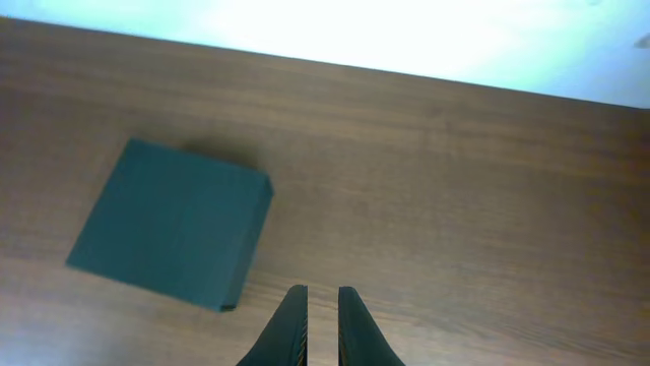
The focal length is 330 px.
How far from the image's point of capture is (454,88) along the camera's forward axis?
596 millimetres

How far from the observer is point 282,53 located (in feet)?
1.993

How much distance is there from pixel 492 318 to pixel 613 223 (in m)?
0.260

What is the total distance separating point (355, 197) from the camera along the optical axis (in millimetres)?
524

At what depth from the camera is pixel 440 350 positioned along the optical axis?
0.452m

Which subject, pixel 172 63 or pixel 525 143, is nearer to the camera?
pixel 525 143

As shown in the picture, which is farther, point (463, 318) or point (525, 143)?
point (525, 143)

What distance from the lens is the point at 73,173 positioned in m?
0.530

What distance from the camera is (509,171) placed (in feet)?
1.785

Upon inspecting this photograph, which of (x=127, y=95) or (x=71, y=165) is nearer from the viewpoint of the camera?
(x=71, y=165)

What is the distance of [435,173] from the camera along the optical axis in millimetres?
541

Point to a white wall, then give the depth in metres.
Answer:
[407,29], 0.511 metres

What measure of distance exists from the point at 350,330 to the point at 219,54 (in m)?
0.640

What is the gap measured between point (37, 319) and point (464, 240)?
0.628 metres

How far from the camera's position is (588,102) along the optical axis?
1.942ft

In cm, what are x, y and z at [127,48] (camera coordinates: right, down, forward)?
(-36.7, -25.2, 61.6)

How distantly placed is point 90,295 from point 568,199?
74.6 cm

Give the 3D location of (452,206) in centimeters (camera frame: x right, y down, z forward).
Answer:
(20.7, 3.9, 52.1)
